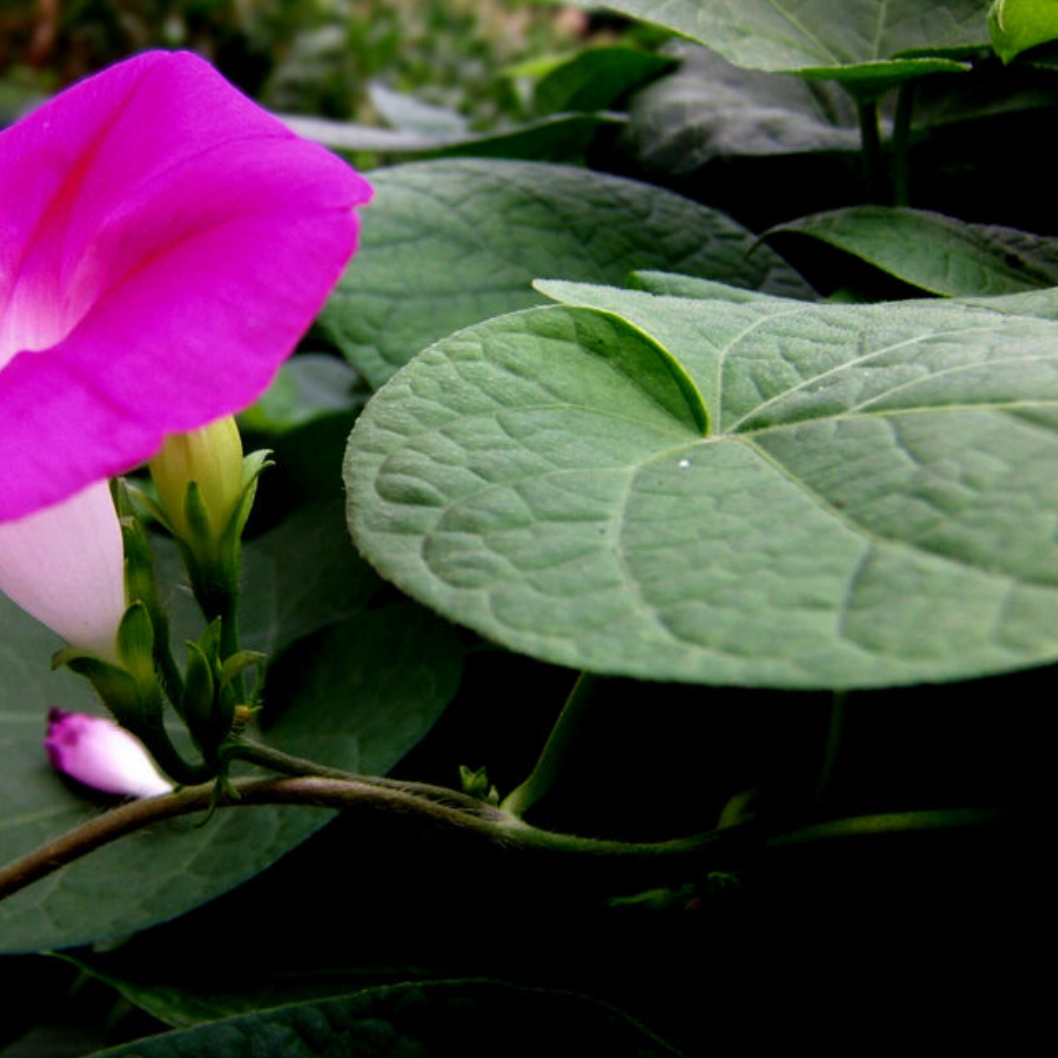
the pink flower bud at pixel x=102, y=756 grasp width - 5 millimeters
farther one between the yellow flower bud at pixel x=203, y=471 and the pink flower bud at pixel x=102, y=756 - The pink flower bud
